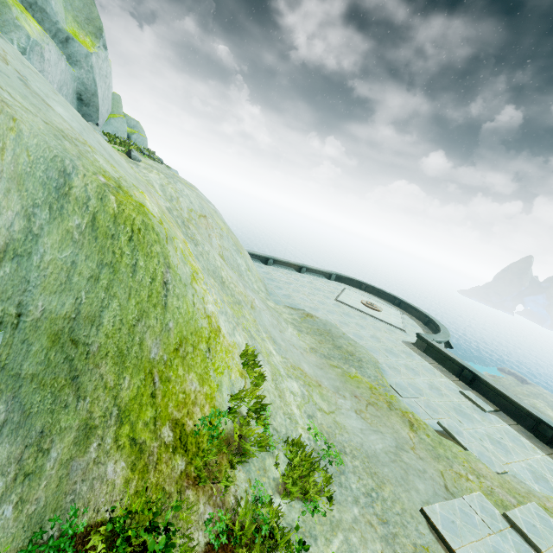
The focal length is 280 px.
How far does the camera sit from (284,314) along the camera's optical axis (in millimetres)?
14773

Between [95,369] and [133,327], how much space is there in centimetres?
69

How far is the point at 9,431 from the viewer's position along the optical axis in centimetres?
315

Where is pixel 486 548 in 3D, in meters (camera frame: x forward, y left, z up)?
(5.86, -4.44, -5.75)

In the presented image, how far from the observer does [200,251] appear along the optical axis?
8008 mm

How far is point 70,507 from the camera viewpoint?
3221mm

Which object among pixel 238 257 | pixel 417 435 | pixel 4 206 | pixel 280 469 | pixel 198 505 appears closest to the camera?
pixel 4 206

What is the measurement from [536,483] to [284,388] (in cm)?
981

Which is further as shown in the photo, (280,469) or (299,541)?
(280,469)

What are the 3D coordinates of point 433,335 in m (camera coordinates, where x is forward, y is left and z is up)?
(19.25, -10.92, -4.12)

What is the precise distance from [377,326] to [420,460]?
494 inches

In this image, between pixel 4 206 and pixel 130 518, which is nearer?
pixel 4 206

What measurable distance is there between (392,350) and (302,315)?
5.87 metres

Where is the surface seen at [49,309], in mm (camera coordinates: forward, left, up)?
(3443, 2825, -414)

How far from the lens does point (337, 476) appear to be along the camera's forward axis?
20.6 ft

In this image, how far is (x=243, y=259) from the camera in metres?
17.4

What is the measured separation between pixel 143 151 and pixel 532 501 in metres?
22.0

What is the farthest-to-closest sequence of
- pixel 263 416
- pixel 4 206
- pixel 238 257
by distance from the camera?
pixel 238 257 → pixel 263 416 → pixel 4 206

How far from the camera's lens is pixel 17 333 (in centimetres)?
325

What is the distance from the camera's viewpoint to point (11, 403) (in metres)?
3.18

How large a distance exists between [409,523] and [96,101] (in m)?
21.3

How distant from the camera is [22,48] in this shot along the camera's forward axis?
973cm
